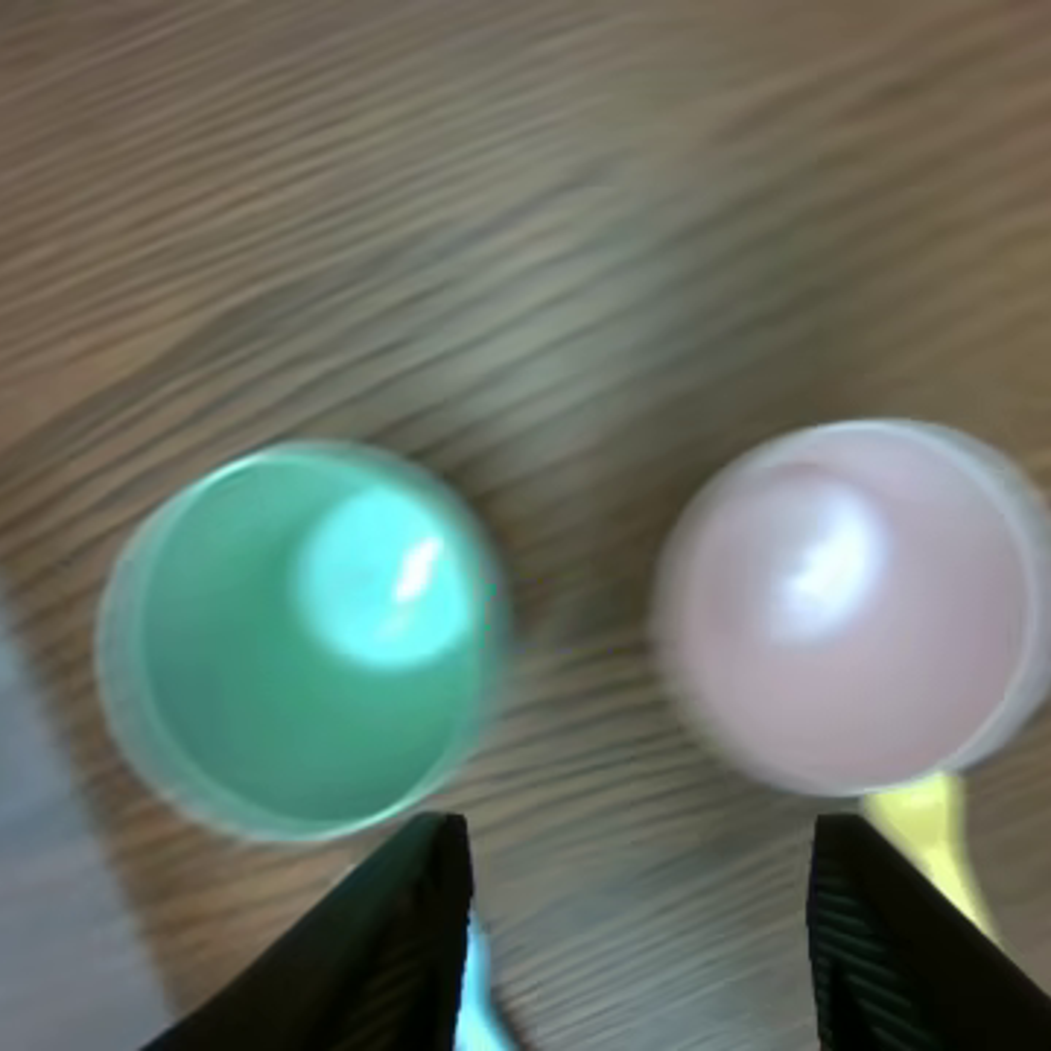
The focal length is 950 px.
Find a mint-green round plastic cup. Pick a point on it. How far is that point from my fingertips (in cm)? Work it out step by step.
Where the fingertips would meet: at (620, 869), depth ≈ 9.5 cm
Mint-green round plastic cup: at (302, 614), depth ≈ 26.1 cm
Forward = object depth − fingertip depth = 26.1 − 9.5 = 16.6 cm
Right of the fingertips ≈ -8.8 cm
Down from the fingertips ≈ -0.9 cm
Straight-line distance = √(forward² + right² + down²) = √(16.6² + (-8.8)² + (-0.9)²) = 18.8 cm
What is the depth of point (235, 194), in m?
0.257
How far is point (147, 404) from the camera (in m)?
0.263
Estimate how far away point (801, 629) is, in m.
0.266
